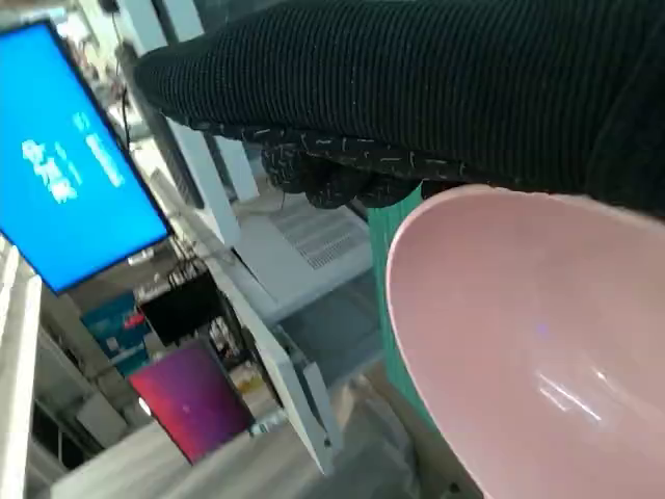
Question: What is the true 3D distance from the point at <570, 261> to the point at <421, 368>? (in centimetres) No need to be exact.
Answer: 8 cm

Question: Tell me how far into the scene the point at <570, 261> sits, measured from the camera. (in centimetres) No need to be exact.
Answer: 15 cm

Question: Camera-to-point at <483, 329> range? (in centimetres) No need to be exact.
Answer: 18 cm

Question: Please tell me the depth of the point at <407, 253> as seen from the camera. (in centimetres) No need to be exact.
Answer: 15 cm

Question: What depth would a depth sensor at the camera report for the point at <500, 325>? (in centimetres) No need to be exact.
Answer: 18 cm

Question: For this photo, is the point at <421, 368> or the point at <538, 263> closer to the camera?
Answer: the point at <538, 263>

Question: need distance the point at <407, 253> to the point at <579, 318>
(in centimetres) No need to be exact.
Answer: 8 cm

